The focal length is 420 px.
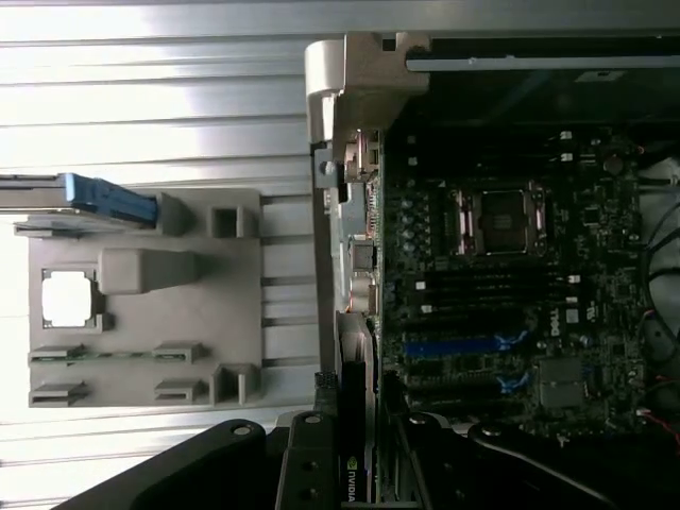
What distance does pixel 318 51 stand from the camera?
0.246 metres

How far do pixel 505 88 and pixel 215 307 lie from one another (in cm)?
31.3

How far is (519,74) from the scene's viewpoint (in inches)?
10.78

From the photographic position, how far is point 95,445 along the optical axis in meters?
0.405

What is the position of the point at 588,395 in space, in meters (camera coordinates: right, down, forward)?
(0.243, 0.133, 0.404)

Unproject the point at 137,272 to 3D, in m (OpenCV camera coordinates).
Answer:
(-0.126, 0.008, 0.261)

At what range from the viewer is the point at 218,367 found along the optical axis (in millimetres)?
393

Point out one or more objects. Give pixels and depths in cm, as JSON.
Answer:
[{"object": "dark green motherboard", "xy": [500, 308], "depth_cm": 40.1}]

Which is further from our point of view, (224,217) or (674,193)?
(674,193)

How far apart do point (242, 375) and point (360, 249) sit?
26.4 cm

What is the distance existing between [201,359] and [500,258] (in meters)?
0.304

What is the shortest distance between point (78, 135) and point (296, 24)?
241 mm

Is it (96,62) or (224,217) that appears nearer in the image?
(224,217)

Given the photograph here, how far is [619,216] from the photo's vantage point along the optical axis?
41.0 cm

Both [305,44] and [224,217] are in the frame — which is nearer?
[224,217]

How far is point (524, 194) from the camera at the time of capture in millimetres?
400

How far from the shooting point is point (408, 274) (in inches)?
15.67

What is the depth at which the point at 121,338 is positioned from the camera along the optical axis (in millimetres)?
398
